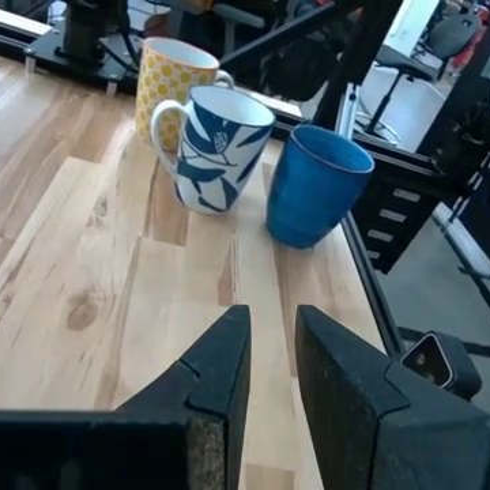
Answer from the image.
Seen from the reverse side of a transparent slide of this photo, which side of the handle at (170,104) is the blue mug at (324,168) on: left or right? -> left
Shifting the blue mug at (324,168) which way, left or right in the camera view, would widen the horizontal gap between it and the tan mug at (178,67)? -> right
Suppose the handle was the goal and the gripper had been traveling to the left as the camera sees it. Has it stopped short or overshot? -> stopped short
